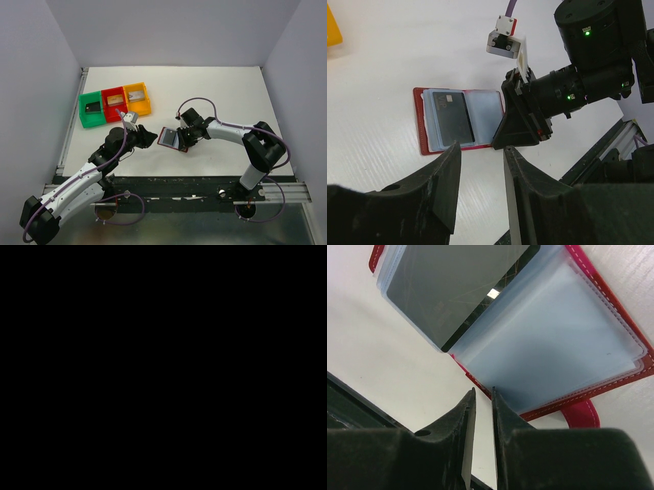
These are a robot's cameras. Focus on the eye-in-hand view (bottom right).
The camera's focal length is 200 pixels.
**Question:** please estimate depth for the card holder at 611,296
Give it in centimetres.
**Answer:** 9.5cm

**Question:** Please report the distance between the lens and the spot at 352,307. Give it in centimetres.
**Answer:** 17.1cm

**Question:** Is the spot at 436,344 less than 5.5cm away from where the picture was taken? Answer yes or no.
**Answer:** no

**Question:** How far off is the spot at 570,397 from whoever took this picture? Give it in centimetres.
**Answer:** 13.0cm

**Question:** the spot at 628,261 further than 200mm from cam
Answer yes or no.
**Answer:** no

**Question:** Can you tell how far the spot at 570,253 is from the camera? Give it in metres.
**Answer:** 0.092m

